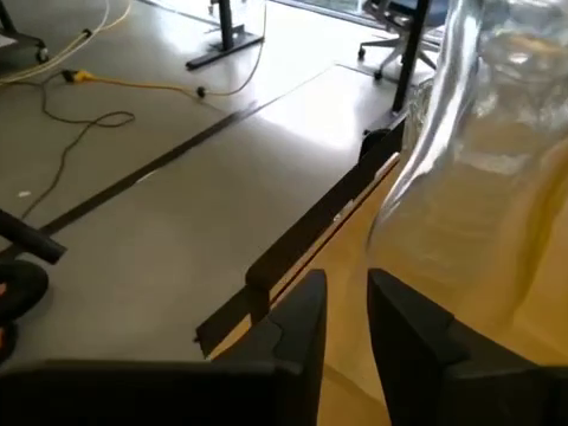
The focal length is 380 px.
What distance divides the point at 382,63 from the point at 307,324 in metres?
2.78

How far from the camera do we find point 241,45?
2.81 m

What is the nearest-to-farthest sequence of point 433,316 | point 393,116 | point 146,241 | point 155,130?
point 433,316 → point 146,241 → point 155,130 → point 393,116

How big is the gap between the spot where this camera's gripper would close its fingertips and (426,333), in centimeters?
4.3

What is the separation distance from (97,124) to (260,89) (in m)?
0.95

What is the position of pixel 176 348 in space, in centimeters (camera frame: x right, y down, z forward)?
(-32.7, 41.7, 119.1)

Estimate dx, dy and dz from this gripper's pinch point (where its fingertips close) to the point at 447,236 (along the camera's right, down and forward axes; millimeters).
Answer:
(54, -10, 54)

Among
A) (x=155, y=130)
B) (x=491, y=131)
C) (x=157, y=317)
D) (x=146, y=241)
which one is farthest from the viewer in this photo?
(x=155, y=130)

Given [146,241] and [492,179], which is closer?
[492,179]

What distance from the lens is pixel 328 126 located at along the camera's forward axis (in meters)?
2.12

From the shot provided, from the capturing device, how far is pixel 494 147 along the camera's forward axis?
0.13 meters

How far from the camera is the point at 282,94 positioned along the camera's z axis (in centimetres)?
235.6

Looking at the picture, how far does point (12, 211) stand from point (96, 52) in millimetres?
1564

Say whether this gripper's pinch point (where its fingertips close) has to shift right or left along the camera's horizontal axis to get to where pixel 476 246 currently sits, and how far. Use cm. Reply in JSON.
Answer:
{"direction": "right", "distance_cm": 6.7}

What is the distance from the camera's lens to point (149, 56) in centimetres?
269.9

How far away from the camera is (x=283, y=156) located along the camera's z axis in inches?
75.03

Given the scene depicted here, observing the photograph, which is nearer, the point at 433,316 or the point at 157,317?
the point at 433,316

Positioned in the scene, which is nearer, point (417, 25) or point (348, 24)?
point (417, 25)

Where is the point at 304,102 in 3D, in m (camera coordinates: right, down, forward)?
(0.127, -0.660, 2.291)

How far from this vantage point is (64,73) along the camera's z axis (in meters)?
2.45

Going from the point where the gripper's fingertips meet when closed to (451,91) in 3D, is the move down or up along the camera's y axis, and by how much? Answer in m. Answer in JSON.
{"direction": "up", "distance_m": 0.065}

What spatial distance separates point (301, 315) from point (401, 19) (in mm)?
2894

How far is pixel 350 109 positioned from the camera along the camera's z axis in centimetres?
224.9

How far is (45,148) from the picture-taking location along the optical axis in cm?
191.4

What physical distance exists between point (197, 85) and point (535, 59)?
8.168 ft

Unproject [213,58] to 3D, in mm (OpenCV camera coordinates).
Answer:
(-480, -1061, 2672)

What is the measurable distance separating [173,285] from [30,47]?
223.9cm
